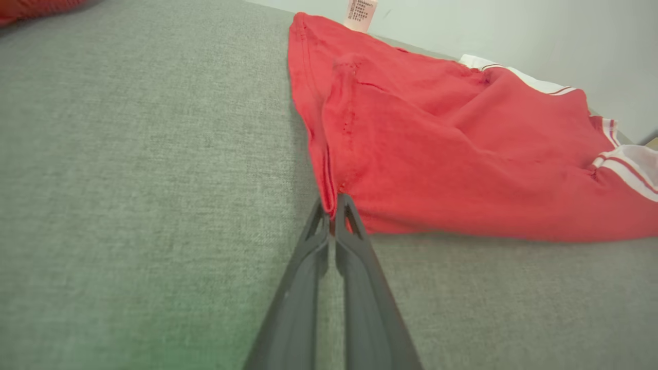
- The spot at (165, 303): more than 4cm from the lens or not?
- Yes
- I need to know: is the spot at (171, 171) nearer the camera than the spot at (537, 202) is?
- Yes
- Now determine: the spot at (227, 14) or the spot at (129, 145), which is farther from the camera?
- I think the spot at (227, 14).
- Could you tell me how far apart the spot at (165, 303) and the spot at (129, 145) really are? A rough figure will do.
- The distance is about 8cm.
